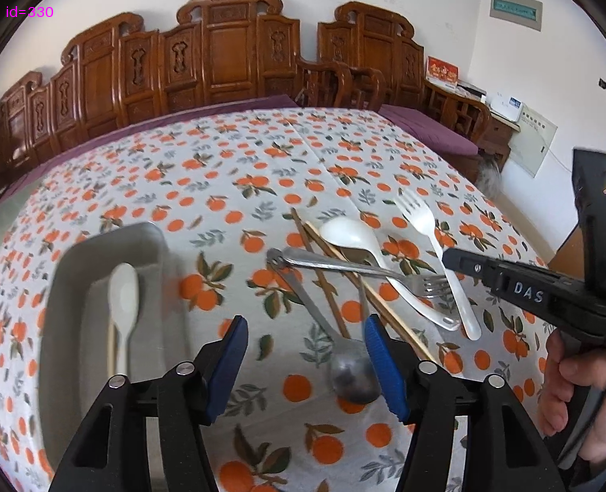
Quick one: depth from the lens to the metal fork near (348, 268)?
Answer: 22.8 cm
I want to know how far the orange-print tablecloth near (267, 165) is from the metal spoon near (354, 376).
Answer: 31.0 cm
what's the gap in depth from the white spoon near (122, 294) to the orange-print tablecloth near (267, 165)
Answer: 18.7 cm
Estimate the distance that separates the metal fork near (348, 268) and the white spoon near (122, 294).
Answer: 21.0 cm
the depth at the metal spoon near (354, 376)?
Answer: 15.1 cm
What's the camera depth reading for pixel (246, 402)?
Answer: 14.4 cm
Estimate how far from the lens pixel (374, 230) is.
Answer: 27.4 cm
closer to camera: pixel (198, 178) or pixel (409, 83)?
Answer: pixel (198, 178)
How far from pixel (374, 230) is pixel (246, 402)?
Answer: 21.9 cm
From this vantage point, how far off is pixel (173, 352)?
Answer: 13.3 cm
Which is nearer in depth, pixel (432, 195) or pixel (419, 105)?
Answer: pixel (432, 195)
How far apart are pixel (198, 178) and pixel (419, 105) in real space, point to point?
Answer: 149.9 cm
